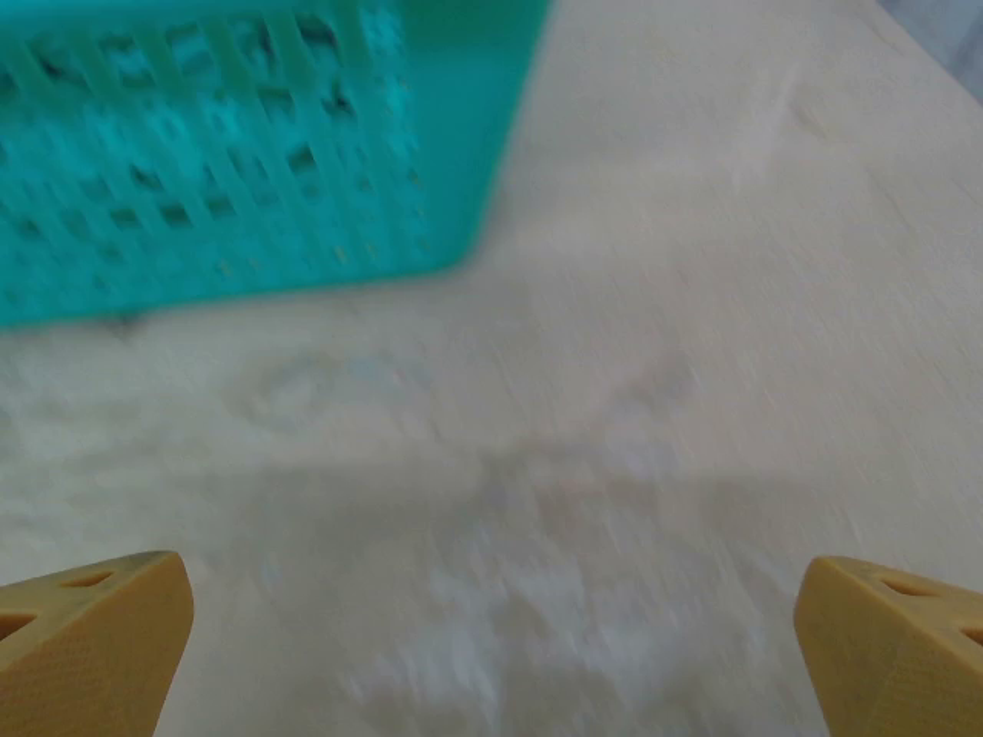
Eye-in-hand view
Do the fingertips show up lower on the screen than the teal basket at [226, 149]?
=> Yes
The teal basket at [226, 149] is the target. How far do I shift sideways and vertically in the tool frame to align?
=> Left by 5.3 cm / up by 5.7 cm
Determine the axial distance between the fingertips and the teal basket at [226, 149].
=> 5.6 cm
